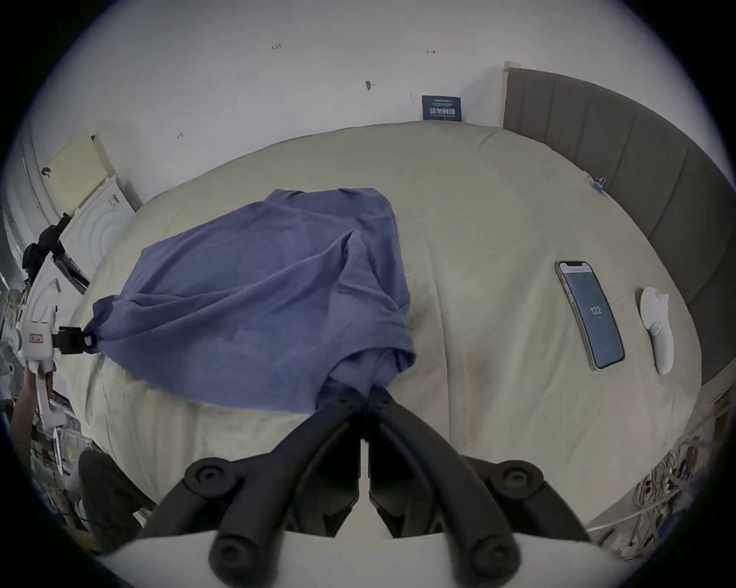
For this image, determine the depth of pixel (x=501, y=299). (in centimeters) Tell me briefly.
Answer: Looking through the camera, pixel (x=501, y=299) is about 19.6 centimeters away.
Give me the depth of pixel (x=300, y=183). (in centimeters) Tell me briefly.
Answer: In this image, the depth of pixel (x=300, y=183) is roughly 39.7 centimeters.
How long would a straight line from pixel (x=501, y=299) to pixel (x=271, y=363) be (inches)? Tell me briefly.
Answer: Pixel (x=501, y=299) and pixel (x=271, y=363) are 9.0 inches apart.
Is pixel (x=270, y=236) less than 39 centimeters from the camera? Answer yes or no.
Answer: Yes
